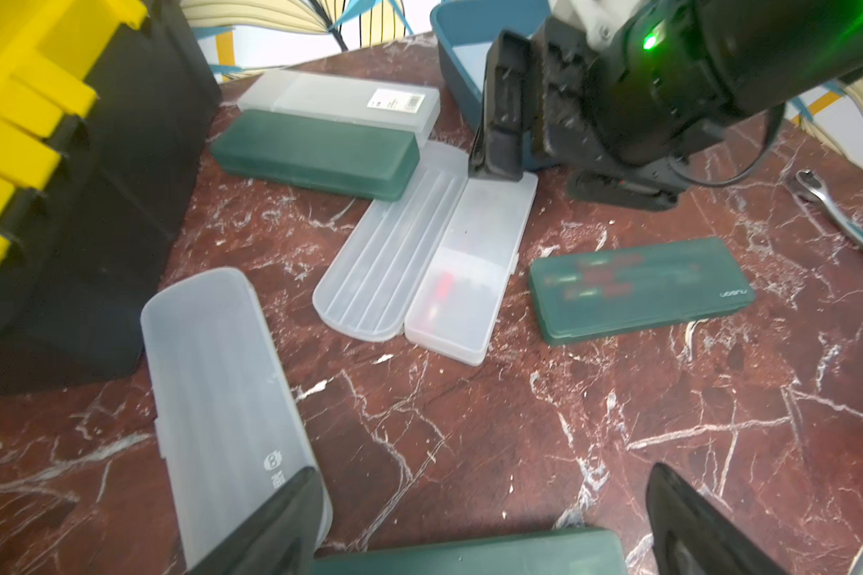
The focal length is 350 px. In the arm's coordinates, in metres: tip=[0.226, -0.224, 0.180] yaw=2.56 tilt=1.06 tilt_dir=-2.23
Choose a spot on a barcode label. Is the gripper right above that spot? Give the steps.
Barcode label: pixel (387, 99)
Going straight down, the gripper lands at: (451, 508)
Offset right in the picture: about -0.088 m
Offset up in the picture: about 0.355 m
Picture right, in the arm's axes = (cos(yaw), sin(yaw)) = (cos(2.56), sin(2.56)) = (-0.836, 0.549)
Picture up, in the arm's axes = (-sin(yaw), cos(yaw)) = (-0.549, -0.836)
Move = offset right * picture right + offset up * picture up = -0.088 * (-0.836, 0.549) + 0.355 * (-0.549, -0.836) = (-0.121, -0.345) m
New position = tip + move = (0.226, -0.224) + (-0.121, -0.345) = (0.105, -0.569) m
Distance to move = sqrt((-0.121)^2 + (-0.345)^2) = 0.366 m
Lined up (within 0.02 m)? 0.366 >= 0.02, so no
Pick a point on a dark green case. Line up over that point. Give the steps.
Dark green case: pixel (345, 158)
Going straight down, the gripper lands at: (451, 508)
Offset right in the picture: about -0.114 m
Offset up in the picture: about 0.265 m
Picture right, in the arm's axes = (cos(yaw), sin(yaw)) = (cos(2.56), sin(2.56)) = (-0.836, 0.549)
Picture up, in the arm's axes = (-sin(yaw), cos(yaw)) = (-0.549, -0.836)
Move = offset right * picture right + offset up * picture up = -0.114 * (-0.836, 0.549) + 0.265 * (-0.549, -0.836) = (-0.050, -0.284) m
New position = tip + move = (0.226, -0.224) + (-0.050, -0.284) = (0.176, -0.508) m
Distance to move = sqrt((-0.050)^2 + (-0.284)^2) = 0.288 m
Lined up before moving (within 0.02 m)? 0.288 >= 0.02, so no
